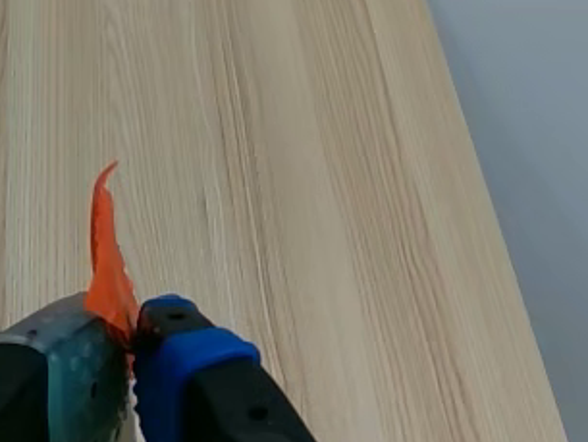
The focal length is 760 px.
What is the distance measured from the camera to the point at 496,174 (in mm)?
932

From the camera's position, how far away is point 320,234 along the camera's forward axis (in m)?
0.580

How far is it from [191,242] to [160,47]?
0.183 metres

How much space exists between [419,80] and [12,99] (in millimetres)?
367

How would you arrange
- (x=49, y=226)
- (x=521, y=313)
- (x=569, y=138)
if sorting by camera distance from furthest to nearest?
(x=569, y=138), (x=521, y=313), (x=49, y=226)

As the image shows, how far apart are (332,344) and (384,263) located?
90 millimetres

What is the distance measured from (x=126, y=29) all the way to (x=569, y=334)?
28.90 inches

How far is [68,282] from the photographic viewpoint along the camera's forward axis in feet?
1.565

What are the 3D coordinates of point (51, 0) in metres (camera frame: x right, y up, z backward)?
(-0.194, 0.175, -0.603)

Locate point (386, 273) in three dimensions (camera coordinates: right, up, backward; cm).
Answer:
(6.9, -4.0, -58.4)

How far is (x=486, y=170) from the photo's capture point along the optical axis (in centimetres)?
93.6

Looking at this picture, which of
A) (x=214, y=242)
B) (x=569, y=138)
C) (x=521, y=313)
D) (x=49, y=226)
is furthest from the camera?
(x=569, y=138)

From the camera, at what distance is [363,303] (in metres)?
0.560

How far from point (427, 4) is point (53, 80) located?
40.0 cm

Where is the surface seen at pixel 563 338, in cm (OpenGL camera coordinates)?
(36.4, -16.2, -106.0)

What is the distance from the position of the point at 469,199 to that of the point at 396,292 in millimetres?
132

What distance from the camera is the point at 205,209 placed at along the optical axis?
55.1 centimetres

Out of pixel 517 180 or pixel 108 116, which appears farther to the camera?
pixel 517 180

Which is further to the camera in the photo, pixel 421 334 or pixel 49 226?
pixel 421 334

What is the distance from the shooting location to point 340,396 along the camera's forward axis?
0.510 metres

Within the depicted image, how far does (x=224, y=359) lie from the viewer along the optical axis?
0.337ft

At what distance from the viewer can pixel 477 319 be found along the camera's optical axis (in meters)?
0.594

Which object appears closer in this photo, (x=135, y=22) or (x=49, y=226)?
(x=49, y=226)
